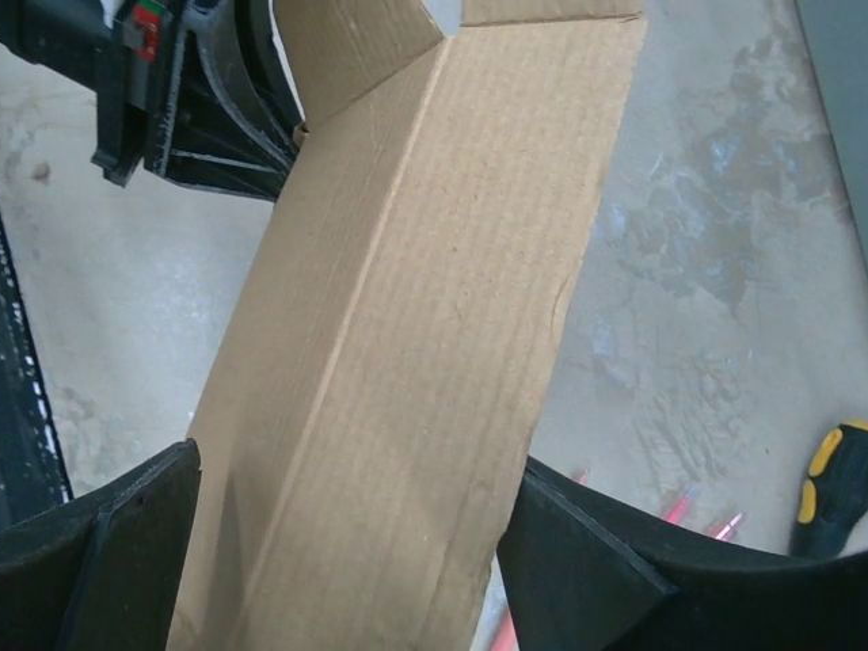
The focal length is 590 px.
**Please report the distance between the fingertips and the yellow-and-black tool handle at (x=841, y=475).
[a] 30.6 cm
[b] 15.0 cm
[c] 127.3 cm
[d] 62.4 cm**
[a] 30.6 cm

